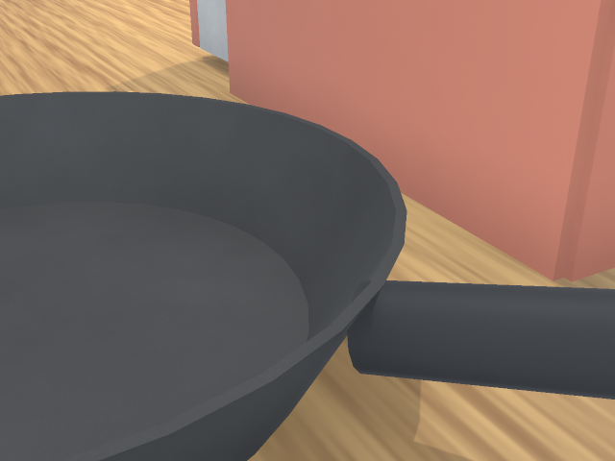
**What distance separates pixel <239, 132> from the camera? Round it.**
Roughly 29 cm from the viewpoint.

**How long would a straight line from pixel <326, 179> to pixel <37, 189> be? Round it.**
Around 13 cm, point to point.

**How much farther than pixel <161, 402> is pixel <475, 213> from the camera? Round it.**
10 cm behind.

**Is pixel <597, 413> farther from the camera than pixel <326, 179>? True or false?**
False.

